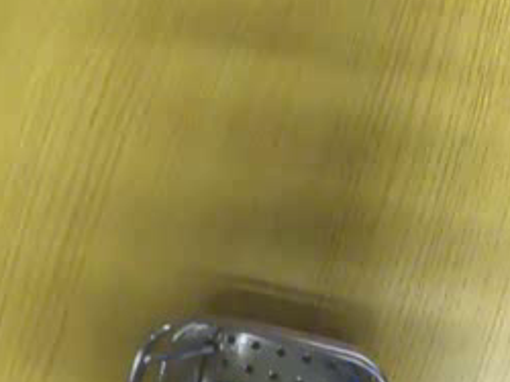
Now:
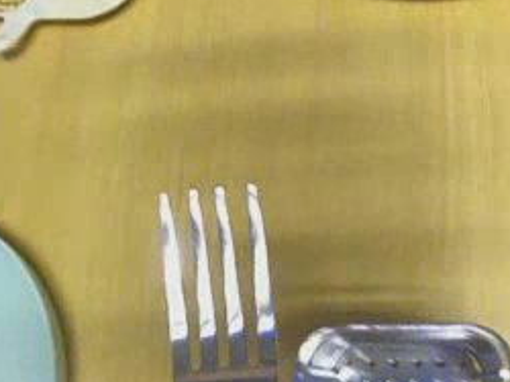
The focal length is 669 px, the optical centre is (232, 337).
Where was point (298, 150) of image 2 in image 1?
[242, 80]
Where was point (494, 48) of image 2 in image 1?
[503, 20]
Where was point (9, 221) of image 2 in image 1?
out of view
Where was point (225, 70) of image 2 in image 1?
out of view
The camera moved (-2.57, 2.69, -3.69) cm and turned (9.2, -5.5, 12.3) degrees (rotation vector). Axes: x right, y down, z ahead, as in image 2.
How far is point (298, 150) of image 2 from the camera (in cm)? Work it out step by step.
In image 1: (242, 80)
Lens distortion: too large to triangulate
Depth by eye ≈ 33.7 cm
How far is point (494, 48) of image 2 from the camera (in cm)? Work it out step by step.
In image 1: (503, 20)
Lens distortion: too large to triangulate
Depth by eye ≈ 30.8 cm
